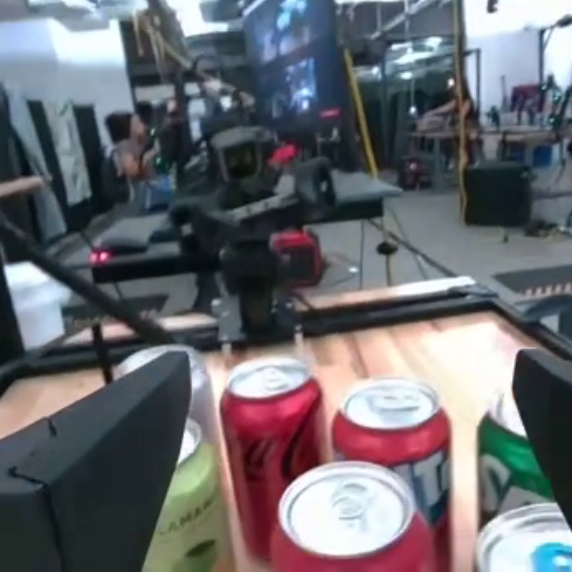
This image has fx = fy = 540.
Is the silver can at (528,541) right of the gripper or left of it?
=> I'd say right.
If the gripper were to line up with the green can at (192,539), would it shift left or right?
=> Easy: left.
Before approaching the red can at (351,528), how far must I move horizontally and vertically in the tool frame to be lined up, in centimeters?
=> The gripper should go 0.6 cm to the right and 10.6 cm down.
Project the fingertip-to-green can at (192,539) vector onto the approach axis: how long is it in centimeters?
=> The green can at (192,539) is 10.3 cm ahead.
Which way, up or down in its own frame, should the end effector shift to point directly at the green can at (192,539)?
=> Go down.
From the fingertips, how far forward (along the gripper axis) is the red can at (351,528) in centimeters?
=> 6.3 cm along the approach axis.
